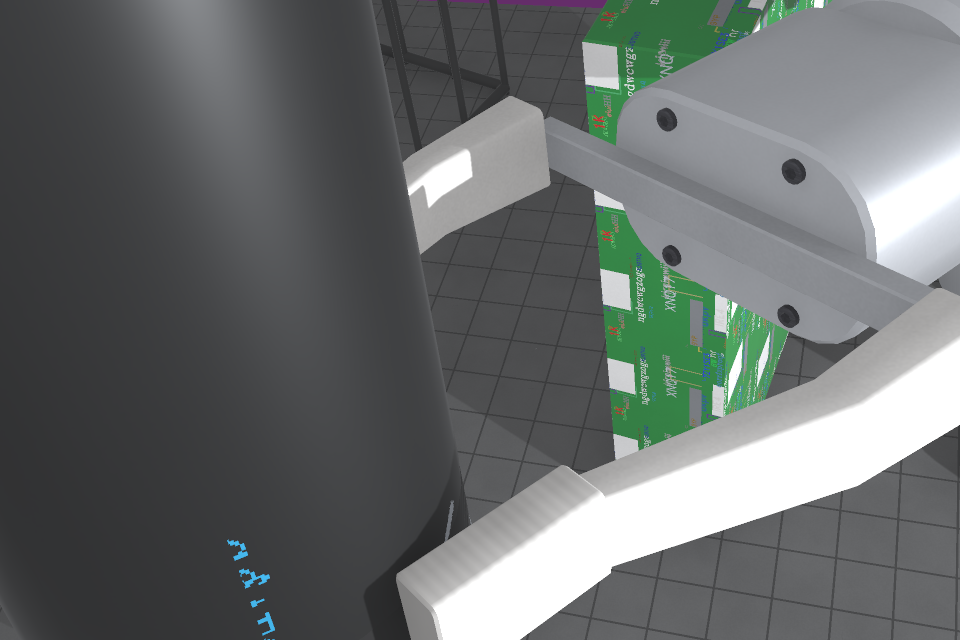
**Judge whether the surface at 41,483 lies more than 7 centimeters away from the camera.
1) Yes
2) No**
1

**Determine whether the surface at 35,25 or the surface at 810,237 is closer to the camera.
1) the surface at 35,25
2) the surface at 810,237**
1

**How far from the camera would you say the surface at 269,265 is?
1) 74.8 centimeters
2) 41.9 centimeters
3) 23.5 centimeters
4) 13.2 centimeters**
4

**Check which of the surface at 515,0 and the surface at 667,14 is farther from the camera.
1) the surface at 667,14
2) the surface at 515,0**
2

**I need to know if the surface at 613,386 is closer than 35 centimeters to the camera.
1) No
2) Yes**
1

